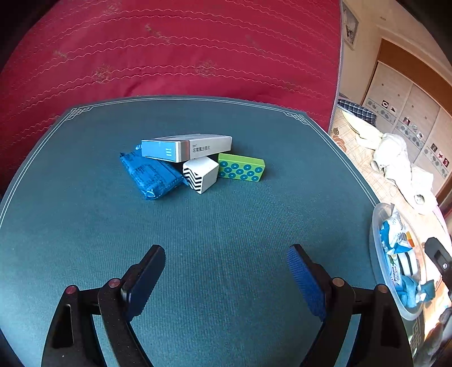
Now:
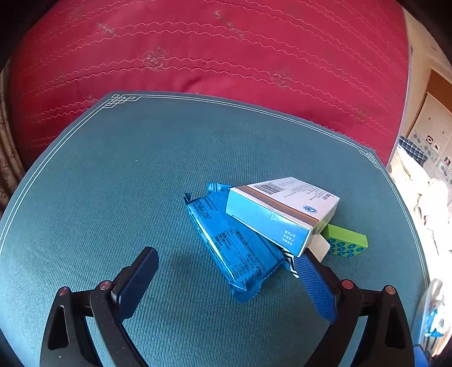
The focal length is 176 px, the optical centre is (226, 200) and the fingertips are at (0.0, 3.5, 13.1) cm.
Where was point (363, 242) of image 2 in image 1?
[259, 162]
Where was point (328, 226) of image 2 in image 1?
[220, 153]
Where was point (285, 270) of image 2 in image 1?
[187, 187]
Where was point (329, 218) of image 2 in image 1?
[220, 147]
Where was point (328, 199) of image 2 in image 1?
[221, 136]
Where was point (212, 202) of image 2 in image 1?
[135, 153]
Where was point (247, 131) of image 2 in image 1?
[177, 116]
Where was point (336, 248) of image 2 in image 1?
[234, 171]
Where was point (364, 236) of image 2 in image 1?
[260, 159]
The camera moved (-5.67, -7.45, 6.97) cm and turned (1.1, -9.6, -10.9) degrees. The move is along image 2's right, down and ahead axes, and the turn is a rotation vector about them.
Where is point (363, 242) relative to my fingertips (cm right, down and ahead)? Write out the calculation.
Match in image 1: (259, 162)
Lens distortion: too large to triangulate
Depth ≈ 13.7 cm
Right of the camera ≈ 14.2 cm
Down from the camera ≈ 4.4 cm
Offset = (right, down, depth) - fingertips = (14.2, 4.4, 13.7) - (0.0, 3.5, 13.1) = (14.2, 0.9, 0.6) cm
Would closing now pinch that exact spot? no
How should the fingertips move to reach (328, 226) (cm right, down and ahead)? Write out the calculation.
Match in image 1: (220, 153)
Lens distortion: too large to triangulate
Depth ≈ 14.1 cm
Right of the camera ≈ 9.4 cm
Down from the camera ≈ 2.4 cm
Offset = (right, down, depth) - fingertips = (9.4, 2.4, 14.1) - (0.0, 3.5, 13.1) = (9.4, -1.1, 1.0) cm
Would closing now pinch that exact spot? no
